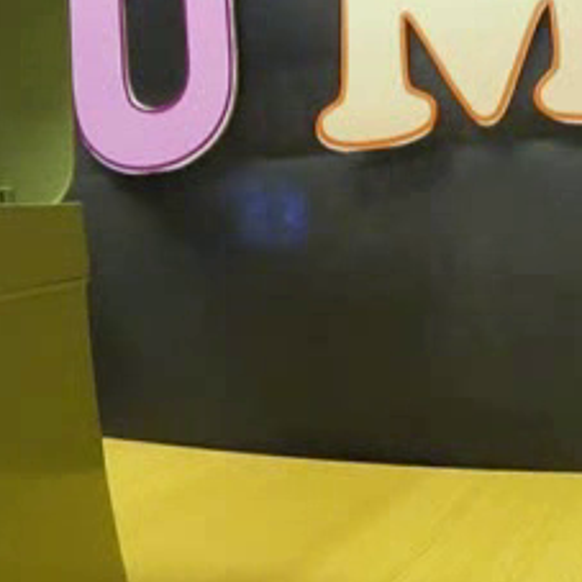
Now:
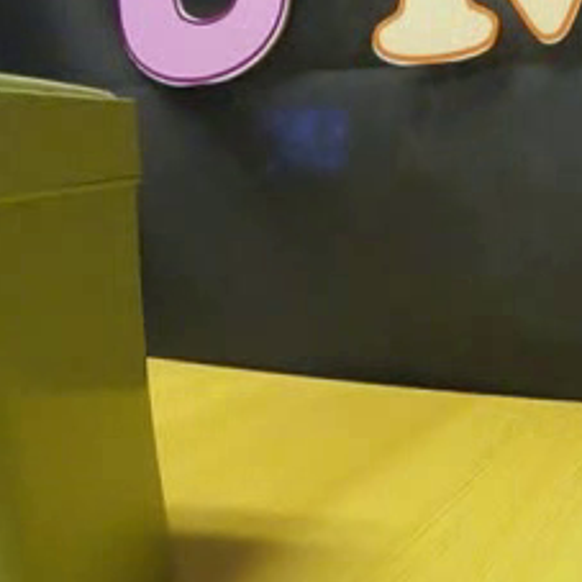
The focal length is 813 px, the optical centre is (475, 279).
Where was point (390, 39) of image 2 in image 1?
[333, 126]
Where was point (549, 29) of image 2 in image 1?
[486, 111]
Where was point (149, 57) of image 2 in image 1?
[103, 145]
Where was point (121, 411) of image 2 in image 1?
[80, 491]
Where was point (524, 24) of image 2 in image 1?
[461, 106]
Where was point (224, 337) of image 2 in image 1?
[179, 419]
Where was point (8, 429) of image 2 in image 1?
out of view
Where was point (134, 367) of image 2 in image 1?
[91, 449]
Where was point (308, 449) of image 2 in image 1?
[267, 524]
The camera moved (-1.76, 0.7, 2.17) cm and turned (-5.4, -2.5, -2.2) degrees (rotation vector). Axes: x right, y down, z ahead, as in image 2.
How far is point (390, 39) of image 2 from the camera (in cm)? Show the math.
In image 1: (333, 126)
Lens distortion: too large to triangulate
Estimated depth ≈ 74.5 cm
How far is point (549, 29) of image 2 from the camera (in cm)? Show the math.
In image 1: (486, 111)
Lens distortion: too large to triangulate
Estimated depth ≈ 69.0 cm
